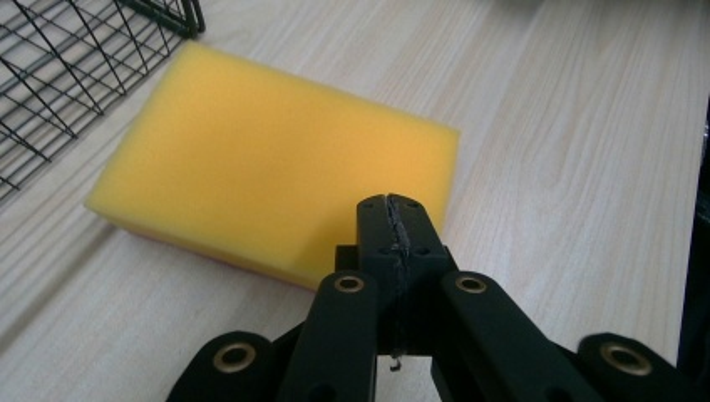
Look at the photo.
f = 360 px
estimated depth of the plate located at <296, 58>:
Not in view
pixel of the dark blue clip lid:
Not in the image
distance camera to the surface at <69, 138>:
5.7 inches
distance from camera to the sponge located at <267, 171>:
4.8 inches
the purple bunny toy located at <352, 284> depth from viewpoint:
Not found
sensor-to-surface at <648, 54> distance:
8.5 inches
